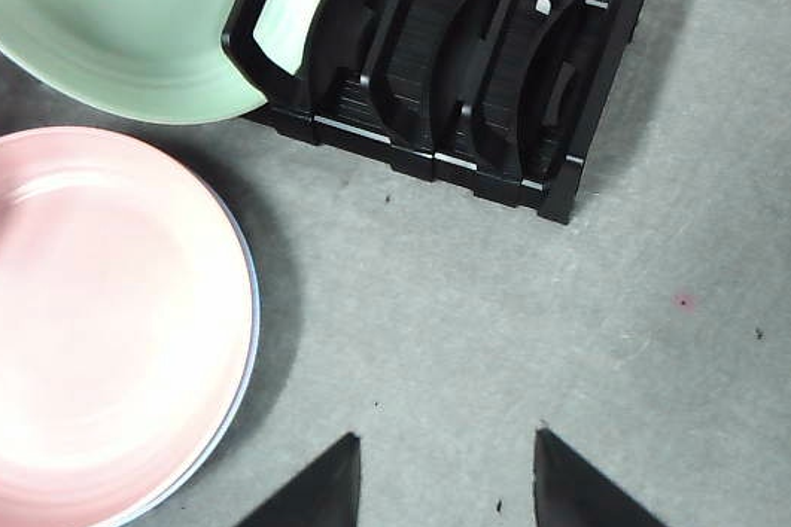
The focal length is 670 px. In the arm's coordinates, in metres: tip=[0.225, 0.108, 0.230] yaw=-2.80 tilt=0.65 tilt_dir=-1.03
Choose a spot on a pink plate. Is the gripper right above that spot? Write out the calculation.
Pink plate: pixel (90, 340)
Going straight down, the gripper lands at: (507, 469)
Gap right in the image ≈ -0.212 m
Gap up in the image ≈ 0.063 m
Image right, in the arm's axes = (cos(yaw), sin(yaw)) = (cos(-2.80), sin(-2.80)) = (-0.942, -0.335)
Image up, in the arm's axes = (-sin(yaw), cos(yaw)) = (0.335, -0.942)
Move = gap right * image right + gap up * image up = -0.212 * (-0.942, -0.335) + 0.063 * (0.335, -0.942) = (0.221, 0.012) m
Target = tip + move = (0.225, 0.108) + (0.221, 0.012) = (0.446, 0.120) m
Distance to move = sqrt(0.221^2 + 0.012^2) = 0.221 m
Lined up (within 0.02 m)? 0.221 >= 0.02, so no
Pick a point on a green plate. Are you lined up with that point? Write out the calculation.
Green plate: pixel (121, 27)
Going straight down, the gripper lands at: (507, 469)
Gap right in the image ≈ -0.174 m
Gap up in the image ≈ 0.200 m
Image right, in the arm's axes = (cos(yaw), sin(yaw)) = (cos(-2.80), sin(-2.80)) = (-0.942, -0.335)
Image up, in the arm's axes = (-sin(yaw), cos(yaw)) = (0.335, -0.942)
Move = gap right * image right + gap up * image up = -0.174 * (-0.942, -0.335) + 0.200 * (0.335, -0.942) = (0.231, -0.130) m
Target = tip + move = (0.225, 0.108) + (0.231, -0.130) = (0.456, -0.022) m
Distance to move = sqrt(0.231^2 + (-0.130)^2) = 0.265 m
Lined up (within 0.02 m)? 0.265 >= 0.02, so no
